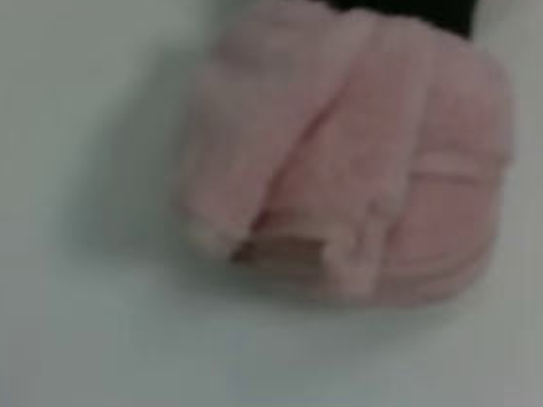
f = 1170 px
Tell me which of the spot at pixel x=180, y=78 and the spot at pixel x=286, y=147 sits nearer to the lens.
the spot at pixel x=286, y=147

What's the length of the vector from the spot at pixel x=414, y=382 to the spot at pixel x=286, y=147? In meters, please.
0.103 m

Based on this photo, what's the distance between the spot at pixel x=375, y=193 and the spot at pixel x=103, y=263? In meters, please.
0.119 m

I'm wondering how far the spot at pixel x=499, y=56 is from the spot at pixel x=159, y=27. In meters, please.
0.115 m

